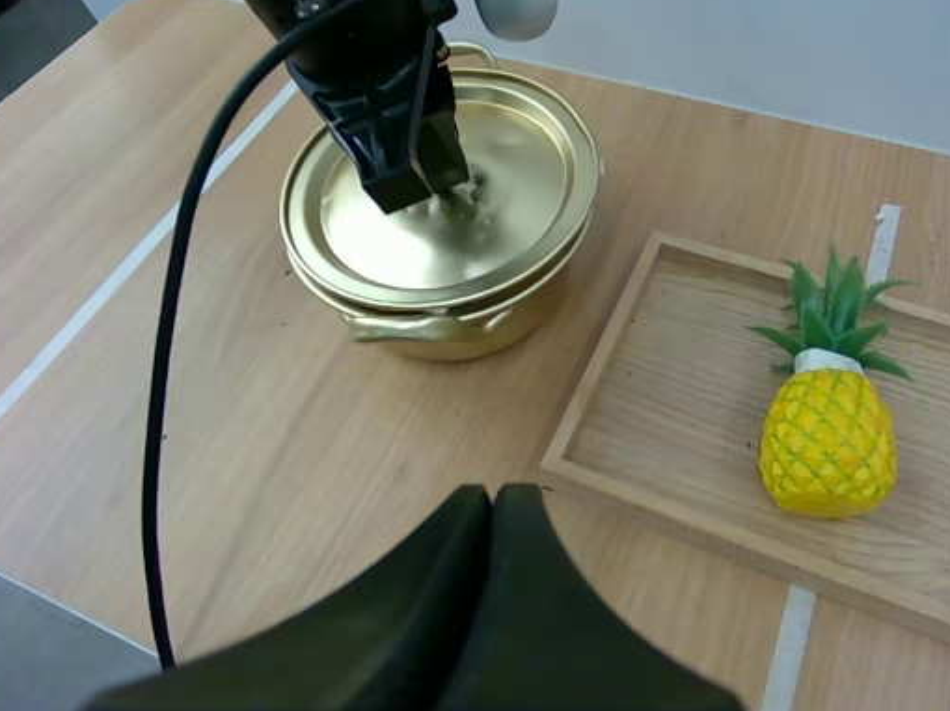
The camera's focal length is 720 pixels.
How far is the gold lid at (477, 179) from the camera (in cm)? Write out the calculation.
Real span ~ 16.8 cm
Opposite edges: (296, 264), (585, 130)
Span in pixels = sqrt((585 - 296)**2 + (264 - 130)**2) = 319 px
Distance from the camera = focal length * real span / span in pixels = 720 * 16.8 / 319 = 37.9 cm
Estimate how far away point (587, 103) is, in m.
0.523
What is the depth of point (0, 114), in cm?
55.5
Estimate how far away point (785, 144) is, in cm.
48.8
